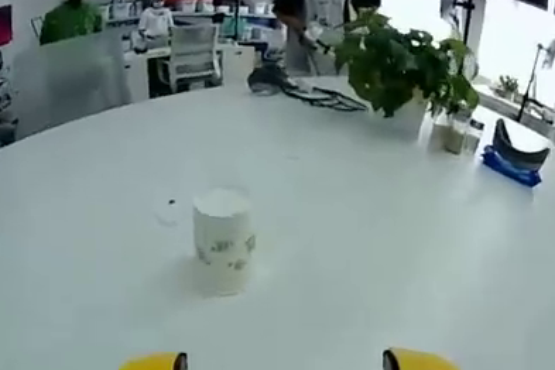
Input: Is the left half of the image free of the potted plant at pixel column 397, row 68?
A. no
B. yes
Output: B.
Input: If detections are sorted by top-left-origin y in descending order, which comes first, the paper cup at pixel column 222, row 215 or the potted plant?
A. the paper cup
B. the potted plant
Output: A.
Input: With one ping from a sonar on the camera, would it pick up the echo off the paper cup after the one off the potted plant?
A. yes
B. no
Output: B.
Input: Seen from the camera, which direction should I sweep my arm to get from the potted plant over to the paper cup: right or left?
A. right
B. left
Output: B.
Input: If this were one lens of a stereo pair, which would show the smaller disparity between left and right images: the potted plant or the paper cup?
A. the potted plant
B. the paper cup
Output: A.
